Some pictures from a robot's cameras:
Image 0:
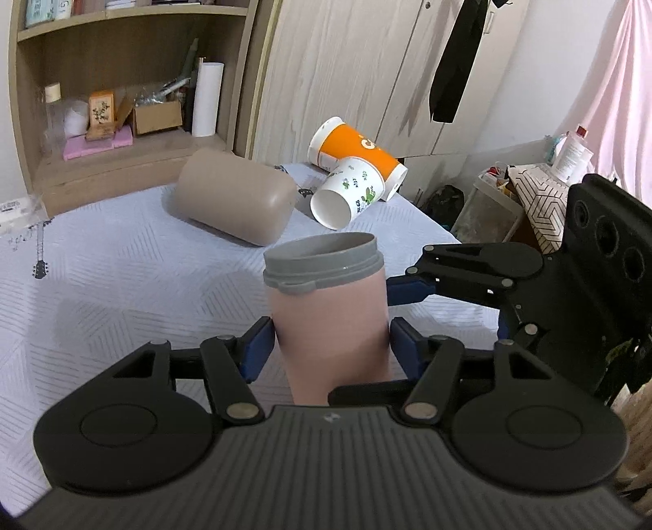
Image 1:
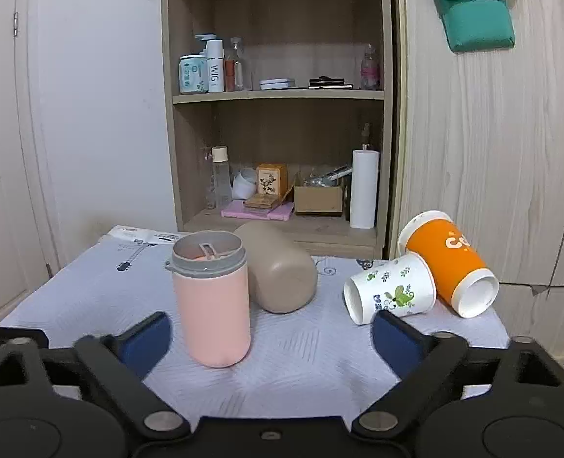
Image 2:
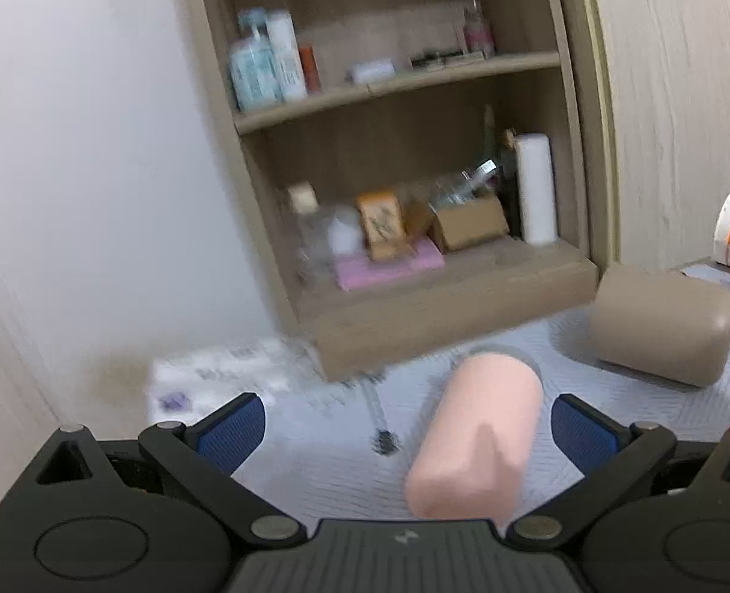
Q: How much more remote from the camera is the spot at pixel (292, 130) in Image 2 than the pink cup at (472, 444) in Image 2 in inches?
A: 22.9 in
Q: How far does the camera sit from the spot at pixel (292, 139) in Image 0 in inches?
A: 26.2 in
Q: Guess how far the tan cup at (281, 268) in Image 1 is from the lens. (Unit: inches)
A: 14.3 in
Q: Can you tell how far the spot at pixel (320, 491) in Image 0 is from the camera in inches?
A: 1.5 in
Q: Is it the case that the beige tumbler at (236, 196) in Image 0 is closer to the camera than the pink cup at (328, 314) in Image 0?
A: no
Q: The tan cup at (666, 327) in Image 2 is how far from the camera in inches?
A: 9.7 in
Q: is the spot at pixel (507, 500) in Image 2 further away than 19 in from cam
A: no
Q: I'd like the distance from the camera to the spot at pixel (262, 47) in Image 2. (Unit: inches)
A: 20.5 in
